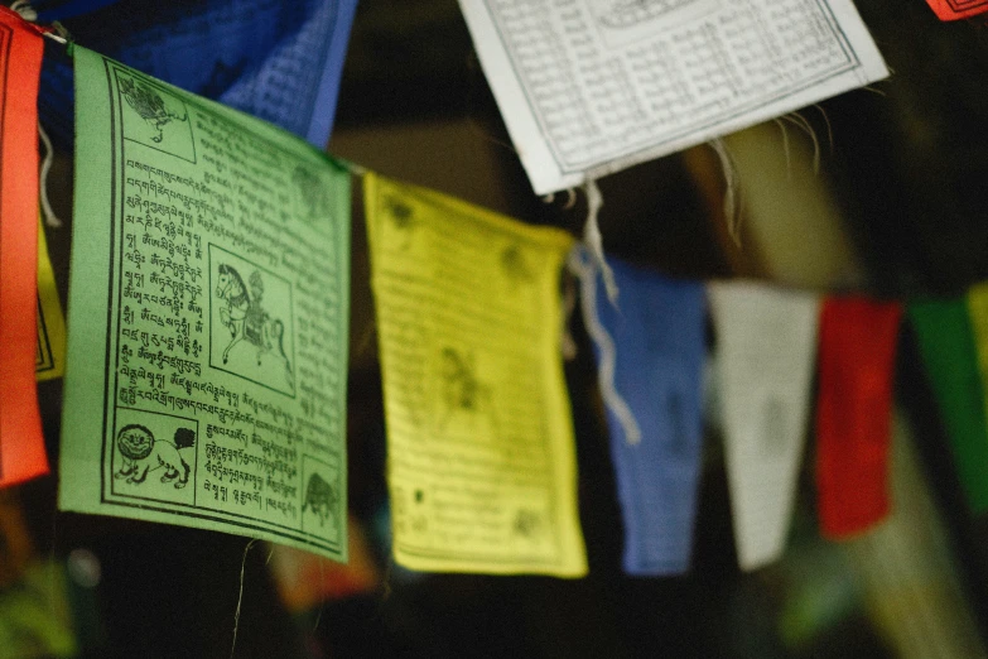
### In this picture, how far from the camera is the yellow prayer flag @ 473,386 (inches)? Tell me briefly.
Close to 22.9 inches.

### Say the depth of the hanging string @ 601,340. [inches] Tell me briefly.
It's roughly 26.6 inches from the lens.

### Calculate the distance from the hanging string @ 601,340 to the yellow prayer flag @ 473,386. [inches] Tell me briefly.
Somewhere around 4.9 inches.

